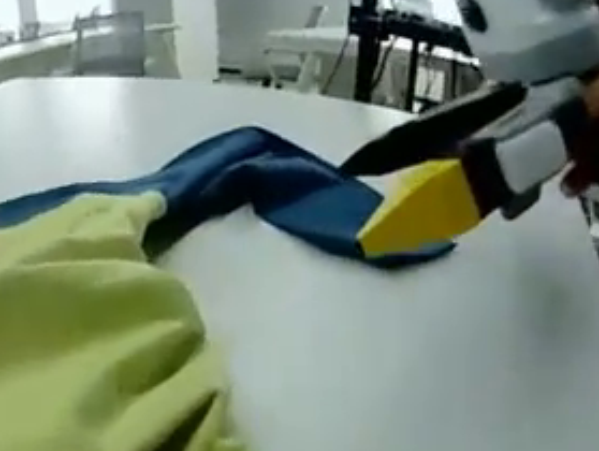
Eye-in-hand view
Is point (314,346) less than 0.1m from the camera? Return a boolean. False
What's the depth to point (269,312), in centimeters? 21.9cm.
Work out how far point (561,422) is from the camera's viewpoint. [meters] 0.169m.
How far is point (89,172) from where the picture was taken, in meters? 0.370m.
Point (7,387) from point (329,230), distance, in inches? 8.3in.
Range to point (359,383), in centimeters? 18.3cm.
